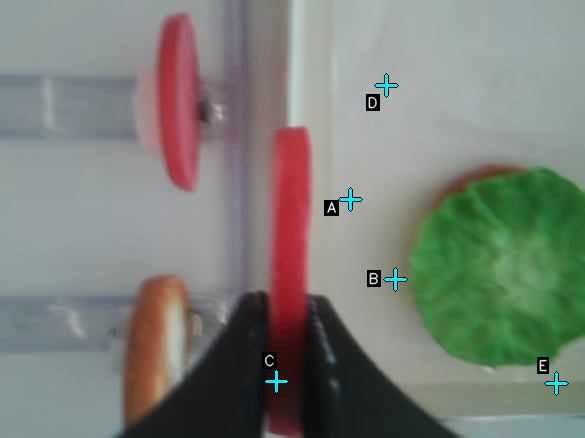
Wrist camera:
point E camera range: 34.2 cm.
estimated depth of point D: 28.2 cm.
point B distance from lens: 31.3 cm.
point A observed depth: 29.8 cm.
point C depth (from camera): 10.3 cm.
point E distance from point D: 22.4 cm.
